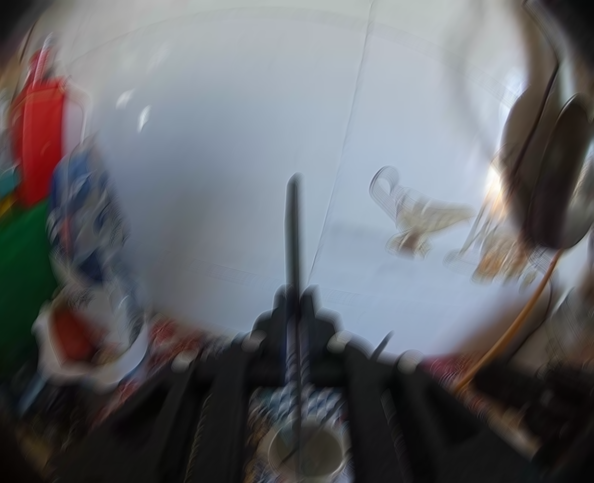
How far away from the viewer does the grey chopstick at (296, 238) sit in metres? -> 0.136 m.
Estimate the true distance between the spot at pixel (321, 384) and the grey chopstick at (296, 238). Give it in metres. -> 0.086 m.
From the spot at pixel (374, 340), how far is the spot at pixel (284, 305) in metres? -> 0.269 m.
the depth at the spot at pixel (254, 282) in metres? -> 0.274 m.
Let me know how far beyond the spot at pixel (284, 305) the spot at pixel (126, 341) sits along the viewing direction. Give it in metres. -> 0.097 m.
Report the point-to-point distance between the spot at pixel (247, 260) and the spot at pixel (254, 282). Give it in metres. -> 0.034 m.
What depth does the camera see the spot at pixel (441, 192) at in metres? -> 0.197 m.
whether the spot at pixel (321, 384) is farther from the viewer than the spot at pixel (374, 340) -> No.
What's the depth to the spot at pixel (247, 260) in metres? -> 0.258 m.
